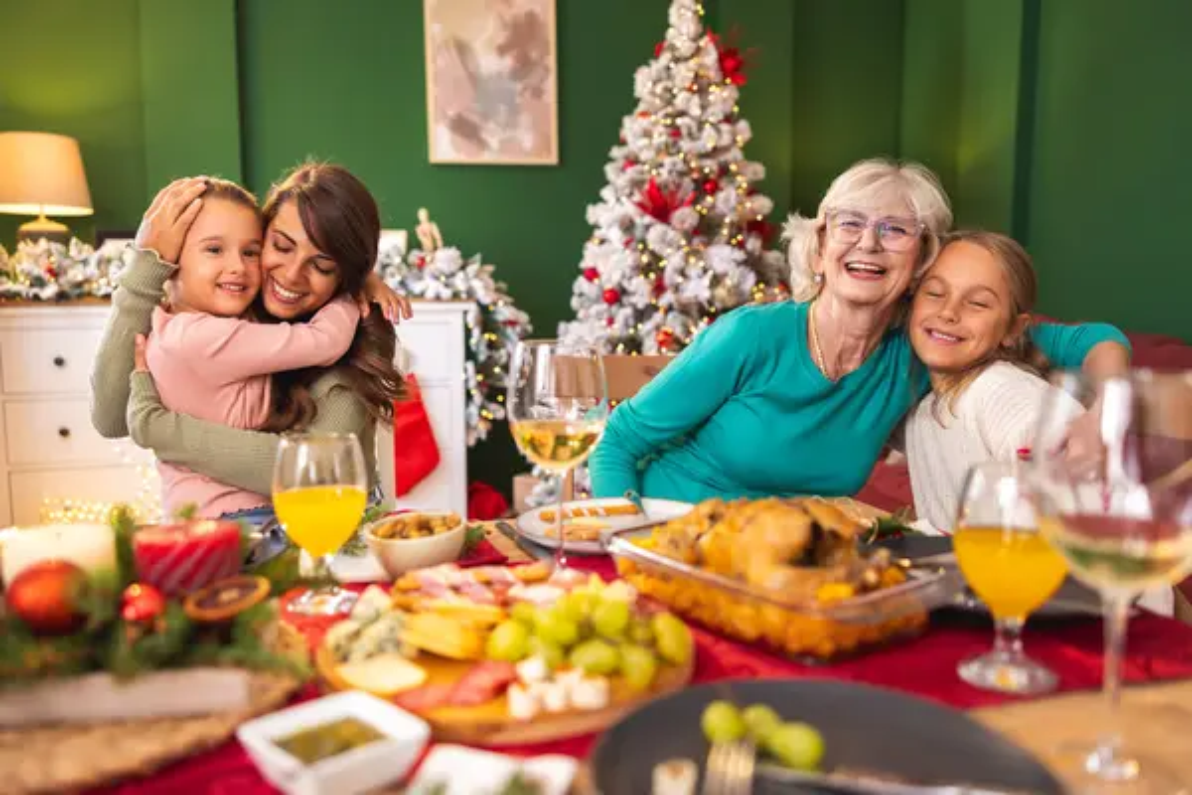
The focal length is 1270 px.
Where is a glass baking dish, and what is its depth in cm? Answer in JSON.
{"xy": [783, 611], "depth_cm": 103.9}
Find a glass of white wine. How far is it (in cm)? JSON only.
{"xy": [557, 412], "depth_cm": 127.1}
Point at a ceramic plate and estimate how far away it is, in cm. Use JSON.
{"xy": [612, 523], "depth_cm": 139.4}
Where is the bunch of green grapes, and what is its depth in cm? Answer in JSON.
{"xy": [593, 636], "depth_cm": 101.3}
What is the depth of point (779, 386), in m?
1.834
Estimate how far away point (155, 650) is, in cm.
93.0
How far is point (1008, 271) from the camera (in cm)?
170.4
